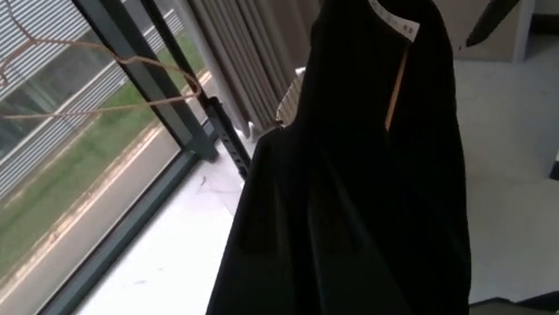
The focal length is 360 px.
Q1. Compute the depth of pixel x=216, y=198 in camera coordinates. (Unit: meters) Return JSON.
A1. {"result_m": 1.48}

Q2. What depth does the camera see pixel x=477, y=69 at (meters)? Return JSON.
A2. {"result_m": 1.59}

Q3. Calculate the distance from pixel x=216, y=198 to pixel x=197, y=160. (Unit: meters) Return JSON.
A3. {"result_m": 0.25}

